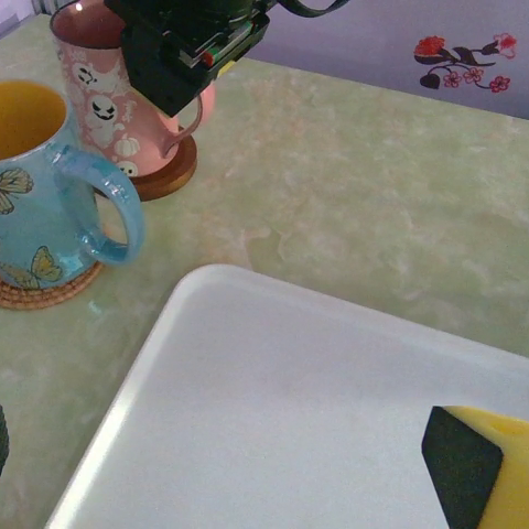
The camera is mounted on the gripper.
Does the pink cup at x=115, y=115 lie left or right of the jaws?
The answer is left.
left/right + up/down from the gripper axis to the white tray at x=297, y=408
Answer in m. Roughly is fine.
You'd move 0.05 m right and 0.13 m down.
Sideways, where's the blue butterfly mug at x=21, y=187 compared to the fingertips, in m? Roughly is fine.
Estimate: 0.11 m left.
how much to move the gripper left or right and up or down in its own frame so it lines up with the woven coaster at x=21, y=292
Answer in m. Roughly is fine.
Move 0.14 m left and 0.10 m down.
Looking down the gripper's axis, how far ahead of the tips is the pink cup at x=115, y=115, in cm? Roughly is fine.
26 cm from the fingertips.
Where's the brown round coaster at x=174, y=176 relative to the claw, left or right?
Going by the photo, left.
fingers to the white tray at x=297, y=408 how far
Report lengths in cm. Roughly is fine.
It measures 19 cm.
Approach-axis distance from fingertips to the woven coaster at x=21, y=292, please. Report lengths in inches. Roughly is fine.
7 in.
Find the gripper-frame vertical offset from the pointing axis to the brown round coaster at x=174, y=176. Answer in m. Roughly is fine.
The gripper should go 0.04 m down.
